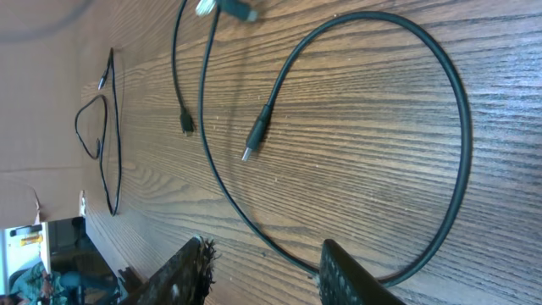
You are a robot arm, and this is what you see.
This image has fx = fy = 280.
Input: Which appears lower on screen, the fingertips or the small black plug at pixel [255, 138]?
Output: In the photo, the fingertips appear lower than the small black plug at pixel [255, 138].
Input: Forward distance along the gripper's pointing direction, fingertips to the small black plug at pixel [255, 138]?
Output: Something like 13.5 cm.
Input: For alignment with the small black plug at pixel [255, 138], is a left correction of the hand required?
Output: yes
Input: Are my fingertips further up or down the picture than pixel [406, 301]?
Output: In the picture, the fingertips appear further up.
